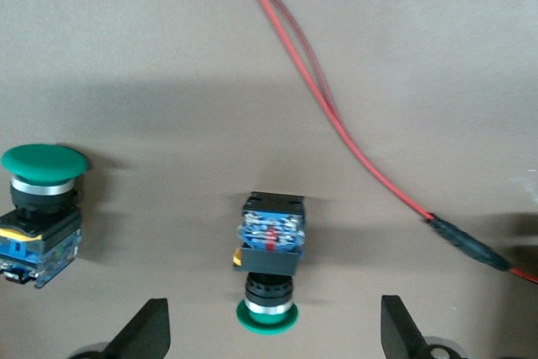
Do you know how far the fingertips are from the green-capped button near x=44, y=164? The gap is 14.9 centimeters.
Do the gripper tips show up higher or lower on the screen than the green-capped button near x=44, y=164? The gripper tips are lower in the picture.
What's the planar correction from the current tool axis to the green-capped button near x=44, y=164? You'd move 13.0 centimeters to the left and 6.2 centimeters up.
